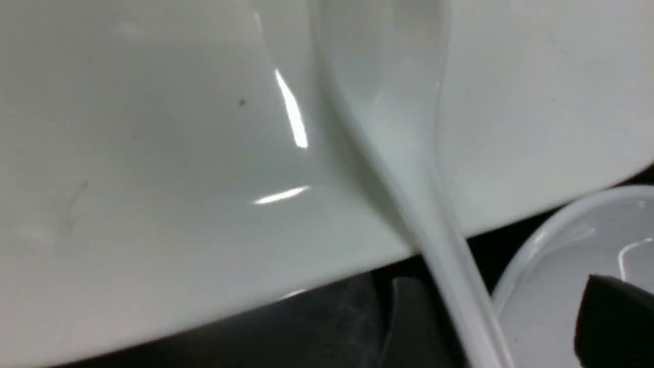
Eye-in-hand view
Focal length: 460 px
Question: Which lies at a shorter distance from the camera: pixel (58, 167) or pixel (287, 183)?
Answer: Pixel (58, 167).

Question: In this picture, how far from the camera is pixel (245, 214)? (in millimeters)
Answer: 144 millimetres.

Question: Is it pixel (145, 120) or pixel (476, 33) that's farther from the camera?
Answer: Pixel (476, 33).

Question: Tell me the distance between pixel (249, 251) and pixel (476, 33). (in millimeters)
Answer: 103 millimetres.

